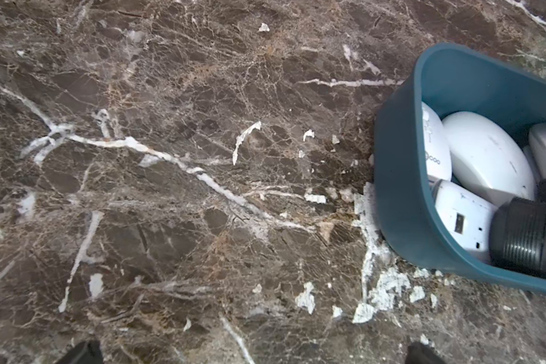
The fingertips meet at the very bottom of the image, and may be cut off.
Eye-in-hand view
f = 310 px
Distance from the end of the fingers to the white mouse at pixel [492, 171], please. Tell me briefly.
I'd put it at 0.264 m.
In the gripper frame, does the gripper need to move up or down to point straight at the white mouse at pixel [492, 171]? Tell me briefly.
Move the gripper down.
